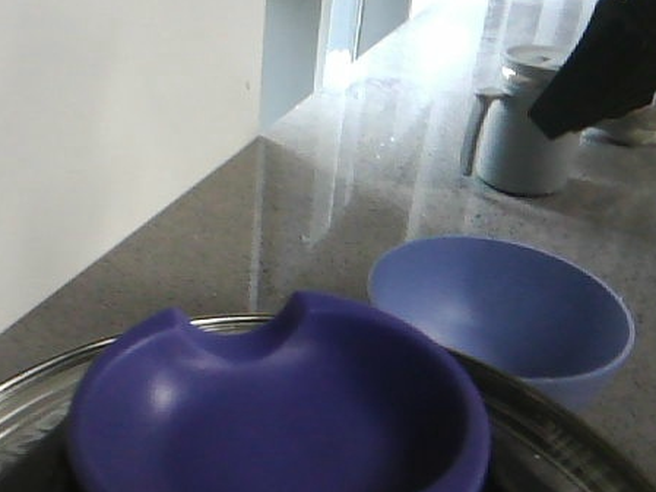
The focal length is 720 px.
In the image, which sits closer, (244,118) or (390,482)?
(390,482)

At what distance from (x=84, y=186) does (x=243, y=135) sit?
27.4 centimetres

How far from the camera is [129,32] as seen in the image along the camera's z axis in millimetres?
511

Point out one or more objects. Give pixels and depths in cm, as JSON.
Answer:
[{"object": "grey jug", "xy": [523, 140], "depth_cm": 68.2}, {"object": "bowl", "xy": [503, 310], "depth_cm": 48.4}]

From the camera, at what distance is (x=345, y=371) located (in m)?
0.125

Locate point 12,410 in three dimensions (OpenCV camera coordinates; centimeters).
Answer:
(-7.5, 3.9, 16.8)

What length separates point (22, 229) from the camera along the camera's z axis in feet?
1.469

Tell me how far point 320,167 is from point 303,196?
70mm

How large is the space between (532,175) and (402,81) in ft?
1.108

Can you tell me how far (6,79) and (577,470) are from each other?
367 millimetres

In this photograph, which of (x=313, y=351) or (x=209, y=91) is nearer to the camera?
(x=313, y=351)

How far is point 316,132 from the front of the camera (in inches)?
31.35

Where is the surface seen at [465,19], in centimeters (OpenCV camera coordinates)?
(24.4, -40.5, 132.6)

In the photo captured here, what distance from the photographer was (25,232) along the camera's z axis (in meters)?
0.452

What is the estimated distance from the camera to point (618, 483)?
0.171 m

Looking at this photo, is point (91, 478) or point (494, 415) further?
point (494, 415)

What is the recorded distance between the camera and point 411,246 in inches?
18.65

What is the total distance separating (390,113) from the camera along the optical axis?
2.867 ft
